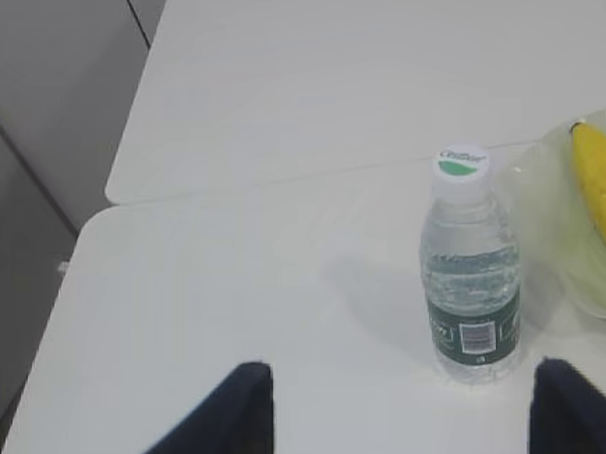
Estimate the bottle's real width, not how big it looks in the image. Answer in cm.
=> 6cm
